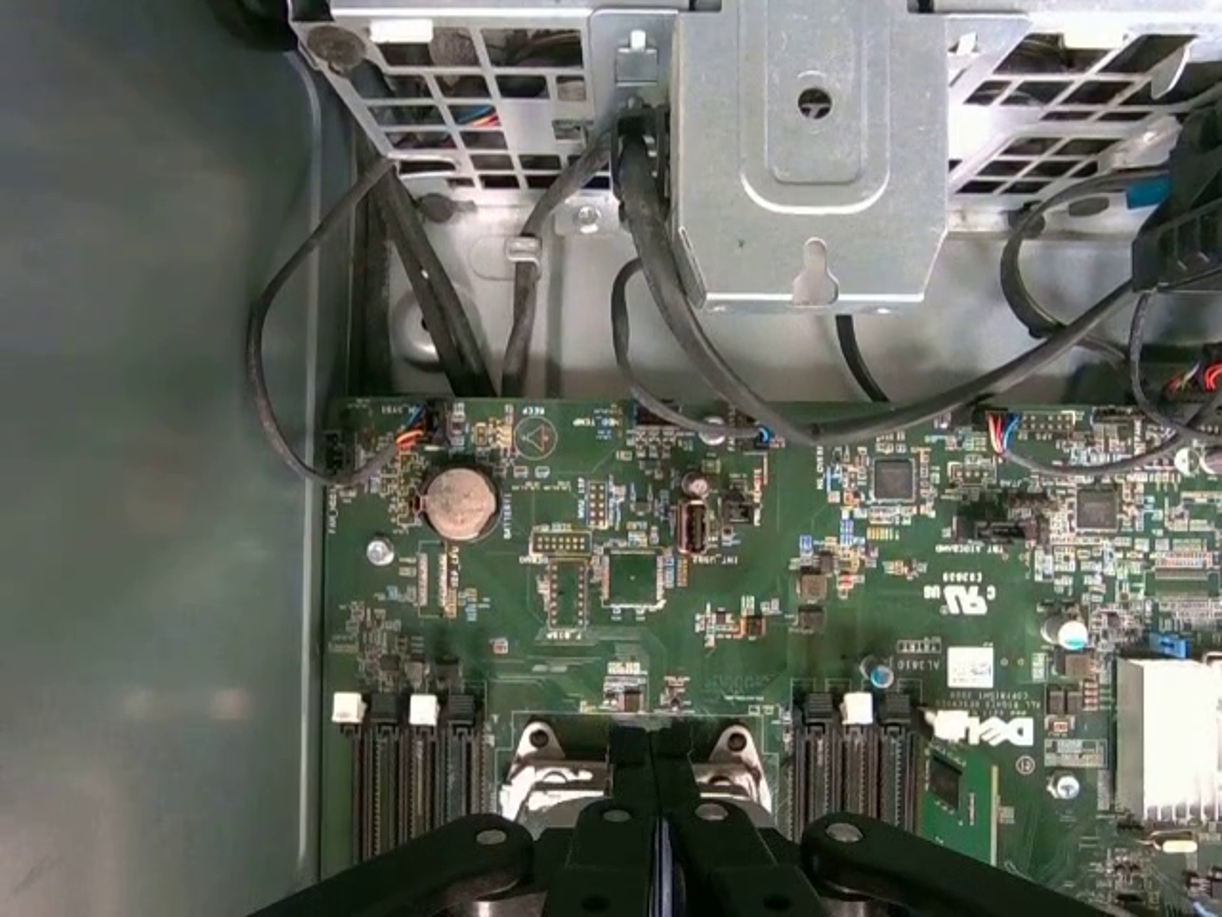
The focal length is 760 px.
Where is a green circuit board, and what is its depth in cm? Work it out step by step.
Location: (659, 574)
Edges: (326, 630), (1114, 667)
Apparent span = √((1114 - 326)² + (667 - 630)²) = 789 px
Real span ≈ 22.5 cm
Depth = focal length · real span / apparent span = 760 · 22.5 / 789 = 21.7 cm
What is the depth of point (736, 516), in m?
0.215
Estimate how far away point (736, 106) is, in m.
0.135
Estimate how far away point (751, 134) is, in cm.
13.5
